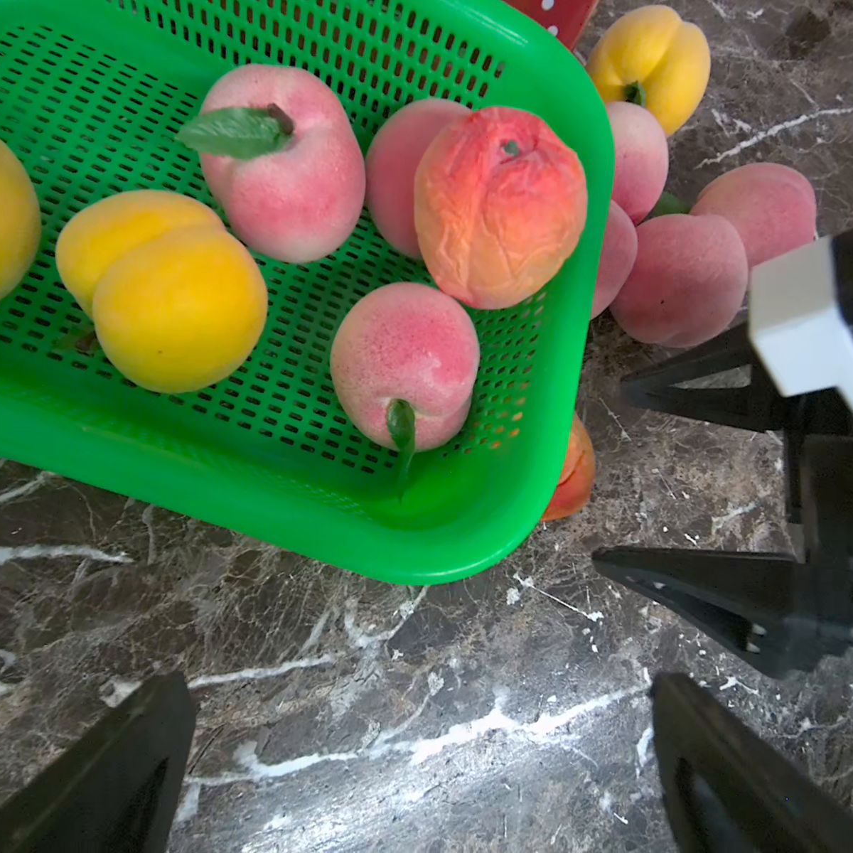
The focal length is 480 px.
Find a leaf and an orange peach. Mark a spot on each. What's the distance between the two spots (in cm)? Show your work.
Leaf: pixel (240, 131), depth ≈ 20.5 cm
Orange peach: pixel (501, 193), depth ≈ 18.9 cm
Offset in the image plane ≈ 11.4 cm
Depth offset = 20.5 − 18.9 = 1.6 cm
Straight-line distance = √(offset in the image plane² + depth offset²) = √(11.4² + 1.6²) = 11.5 cm
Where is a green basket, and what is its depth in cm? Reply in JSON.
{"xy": [84, 78], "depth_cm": 26.8}
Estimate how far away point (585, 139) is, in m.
0.243
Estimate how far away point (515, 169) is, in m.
0.190
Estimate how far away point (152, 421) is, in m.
0.239
